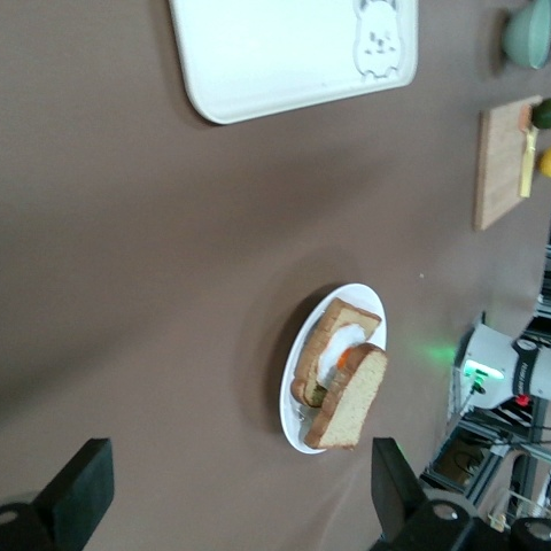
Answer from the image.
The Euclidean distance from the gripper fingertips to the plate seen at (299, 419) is 0.402 meters.
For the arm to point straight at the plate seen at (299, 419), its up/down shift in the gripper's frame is 0.142 meters down.
